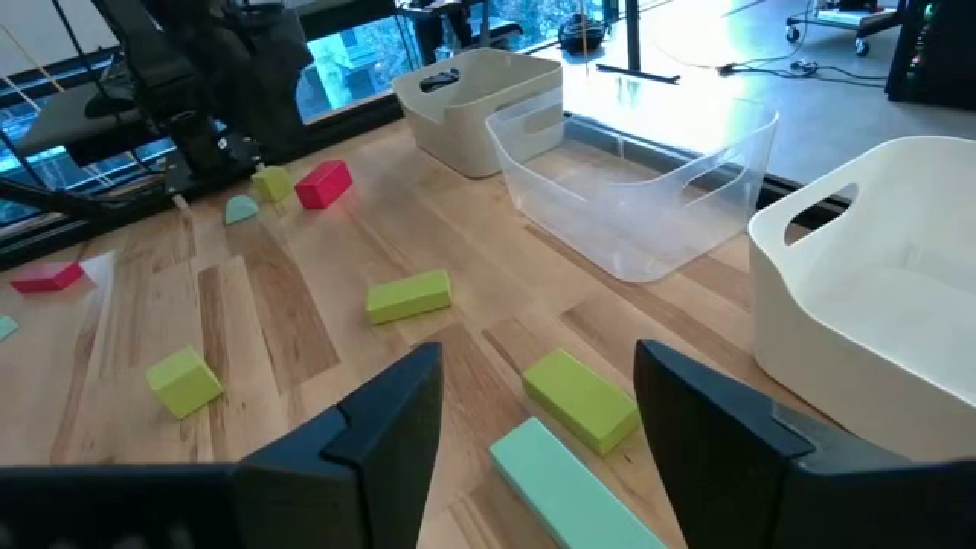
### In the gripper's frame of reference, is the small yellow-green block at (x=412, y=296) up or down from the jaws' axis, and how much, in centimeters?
8.4 centimeters down

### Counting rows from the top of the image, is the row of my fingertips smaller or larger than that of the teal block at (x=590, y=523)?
smaller

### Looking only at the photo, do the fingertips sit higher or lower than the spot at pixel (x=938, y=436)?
higher

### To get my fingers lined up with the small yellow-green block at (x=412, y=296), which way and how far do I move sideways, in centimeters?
7.2 centimeters to the left

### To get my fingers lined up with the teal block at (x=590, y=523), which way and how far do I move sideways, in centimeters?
2.8 centimeters to the right

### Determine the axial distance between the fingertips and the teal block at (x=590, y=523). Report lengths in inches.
2.3 inches

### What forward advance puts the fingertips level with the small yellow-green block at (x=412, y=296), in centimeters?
23.3 centimeters

